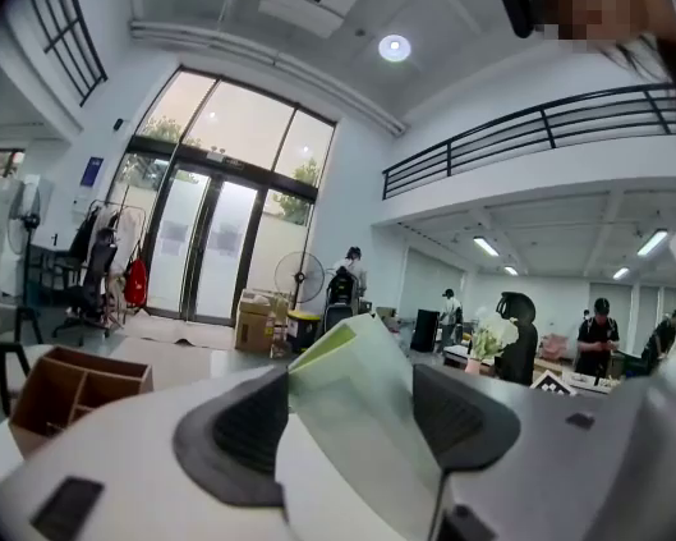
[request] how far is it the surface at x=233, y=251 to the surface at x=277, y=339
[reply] 1.59 m
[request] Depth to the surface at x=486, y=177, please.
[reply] 1.85 m
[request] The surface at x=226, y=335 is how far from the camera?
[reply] 2.51 m
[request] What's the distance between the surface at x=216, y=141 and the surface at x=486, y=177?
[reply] 4.10 m
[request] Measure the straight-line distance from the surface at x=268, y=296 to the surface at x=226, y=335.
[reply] 0.85 m
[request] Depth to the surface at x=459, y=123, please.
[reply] 2.44 m
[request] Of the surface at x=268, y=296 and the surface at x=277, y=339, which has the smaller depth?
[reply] The surface at x=277, y=339
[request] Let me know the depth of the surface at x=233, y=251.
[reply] 2.92 m
